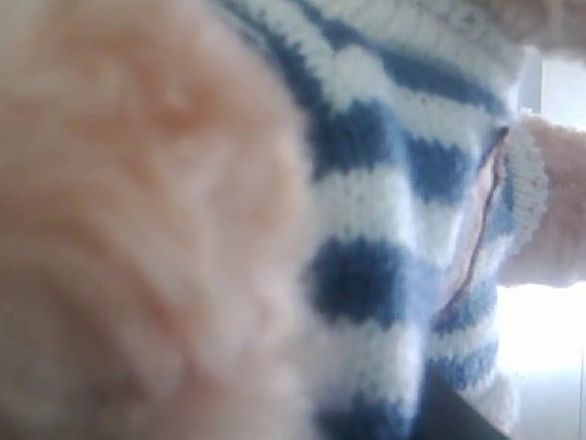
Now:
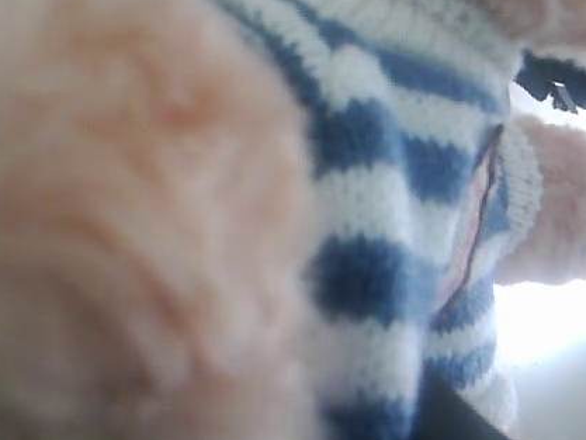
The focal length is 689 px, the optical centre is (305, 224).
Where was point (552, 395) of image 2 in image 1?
[531, 411]
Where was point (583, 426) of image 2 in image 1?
out of view
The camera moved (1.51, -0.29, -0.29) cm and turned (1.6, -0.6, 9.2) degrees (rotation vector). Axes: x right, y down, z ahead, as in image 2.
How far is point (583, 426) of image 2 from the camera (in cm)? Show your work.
Same point in image 1: out of view, so can't triangulate
Depth ≈ 74.1 cm
